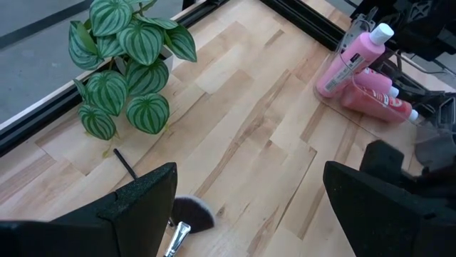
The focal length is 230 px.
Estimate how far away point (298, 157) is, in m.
0.415
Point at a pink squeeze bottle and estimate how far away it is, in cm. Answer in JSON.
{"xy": [365, 50], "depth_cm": 38.1}
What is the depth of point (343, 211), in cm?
9.1
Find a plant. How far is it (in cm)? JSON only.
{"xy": [119, 34], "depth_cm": 28.3}
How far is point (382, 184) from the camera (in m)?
0.079
